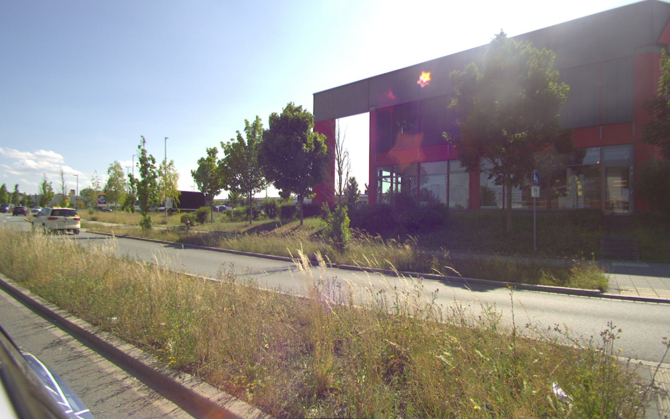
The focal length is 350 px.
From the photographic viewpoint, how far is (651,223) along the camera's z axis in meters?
15.4

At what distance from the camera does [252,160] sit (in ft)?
86.1

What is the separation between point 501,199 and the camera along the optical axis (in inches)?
959

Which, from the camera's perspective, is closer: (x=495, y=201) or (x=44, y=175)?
(x=495, y=201)

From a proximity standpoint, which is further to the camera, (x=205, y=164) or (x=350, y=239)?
(x=205, y=164)

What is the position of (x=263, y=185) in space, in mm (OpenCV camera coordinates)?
(-5195, -1723, 27326)

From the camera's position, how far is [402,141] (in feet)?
86.3

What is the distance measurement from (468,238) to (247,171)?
54.3 ft

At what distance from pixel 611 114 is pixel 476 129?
8.14 meters

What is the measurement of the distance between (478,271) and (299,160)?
1438 cm

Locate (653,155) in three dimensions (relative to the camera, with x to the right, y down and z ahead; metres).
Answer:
(16.30, -2.58, 17.56)

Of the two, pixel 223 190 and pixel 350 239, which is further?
pixel 223 190

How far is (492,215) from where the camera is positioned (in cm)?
1977

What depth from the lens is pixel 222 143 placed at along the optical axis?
25858mm

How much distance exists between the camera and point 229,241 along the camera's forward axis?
15.3m

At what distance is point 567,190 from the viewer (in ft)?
73.7

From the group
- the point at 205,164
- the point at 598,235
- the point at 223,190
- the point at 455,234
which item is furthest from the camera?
the point at 205,164

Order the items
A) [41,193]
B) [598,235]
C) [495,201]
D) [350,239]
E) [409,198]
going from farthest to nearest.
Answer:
[41,193]
[495,201]
[409,198]
[598,235]
[350,239]

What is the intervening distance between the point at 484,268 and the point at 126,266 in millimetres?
8987

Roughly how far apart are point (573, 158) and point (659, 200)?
7561 mm

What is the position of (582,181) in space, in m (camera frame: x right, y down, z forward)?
(14.62, -1.51, 20.17)

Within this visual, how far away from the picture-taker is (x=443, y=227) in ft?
60.3

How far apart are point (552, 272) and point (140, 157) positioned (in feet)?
73.7
